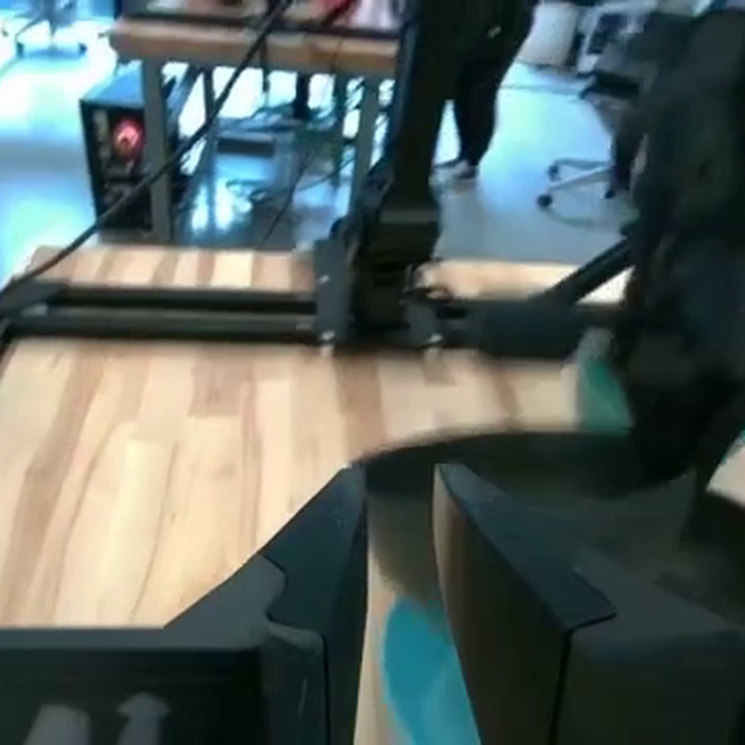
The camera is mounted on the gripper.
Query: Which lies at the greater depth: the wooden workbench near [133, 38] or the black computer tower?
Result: the black computer tower
